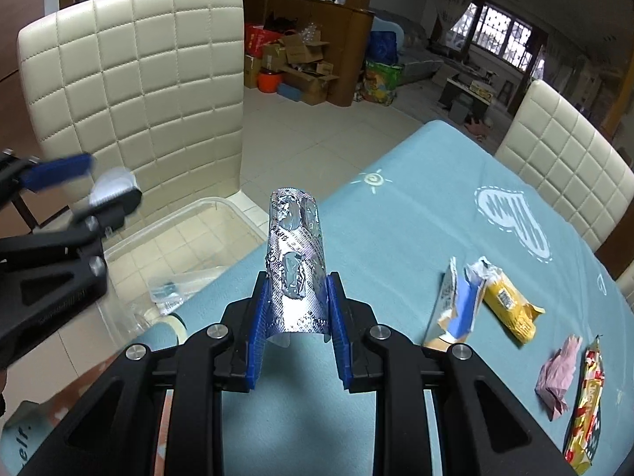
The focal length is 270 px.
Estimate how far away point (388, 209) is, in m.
0.269
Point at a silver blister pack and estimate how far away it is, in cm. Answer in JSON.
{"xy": [294, 249], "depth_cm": 11.5}
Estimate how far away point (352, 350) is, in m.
0.071
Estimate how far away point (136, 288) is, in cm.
42.9
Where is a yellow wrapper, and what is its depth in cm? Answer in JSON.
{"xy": [506, 301], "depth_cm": 18.7}
